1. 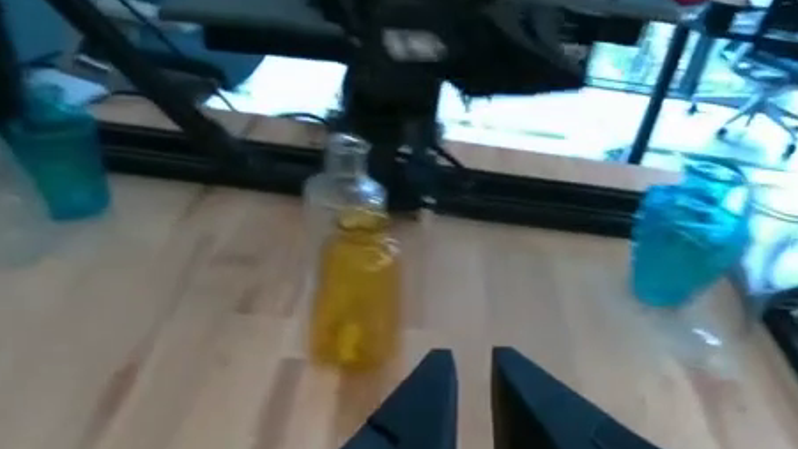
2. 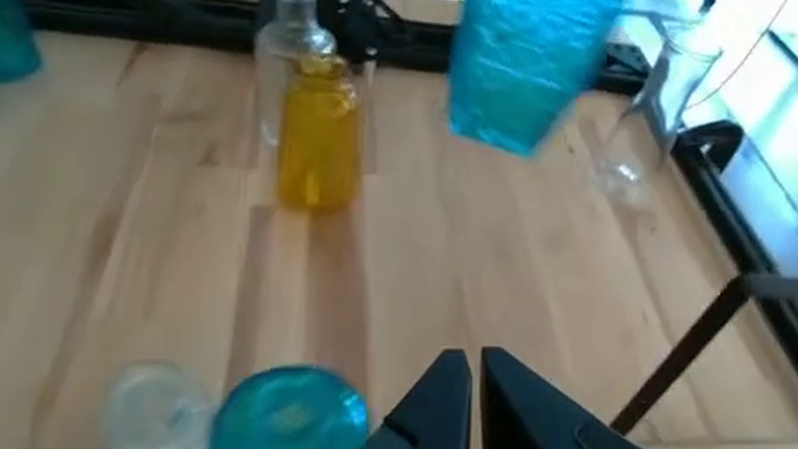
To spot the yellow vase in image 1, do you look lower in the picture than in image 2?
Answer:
yes
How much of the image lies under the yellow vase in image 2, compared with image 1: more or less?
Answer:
more
